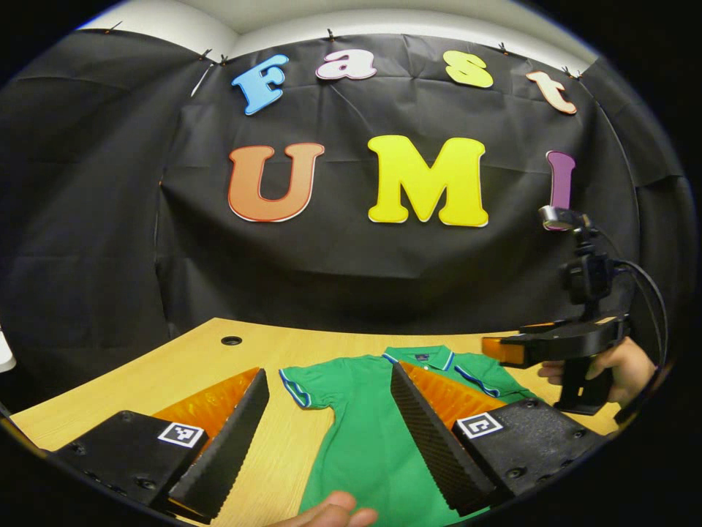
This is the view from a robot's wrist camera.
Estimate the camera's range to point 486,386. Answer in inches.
about 12.7 inches

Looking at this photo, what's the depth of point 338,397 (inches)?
about 12.5 inches

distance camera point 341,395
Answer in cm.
about 32.4 centimeters

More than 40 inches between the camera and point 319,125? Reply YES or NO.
NO

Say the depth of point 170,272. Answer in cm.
about 64.6 centimeters

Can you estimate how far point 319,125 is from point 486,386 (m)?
about 0.858 meters

